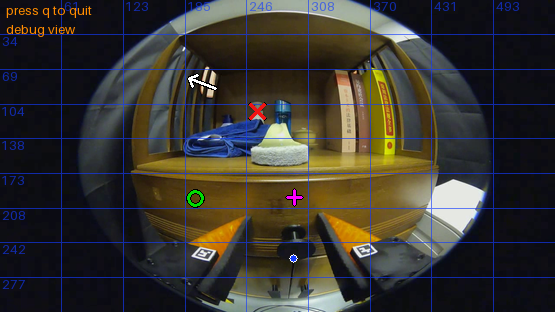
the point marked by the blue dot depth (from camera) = 113 millimeters.
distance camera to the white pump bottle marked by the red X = 489 millimeters.
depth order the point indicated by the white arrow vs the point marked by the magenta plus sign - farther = The point indicated by the white arrow.
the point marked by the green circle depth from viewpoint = 156 millimeters.
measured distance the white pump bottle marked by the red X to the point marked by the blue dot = 509 millimeters.
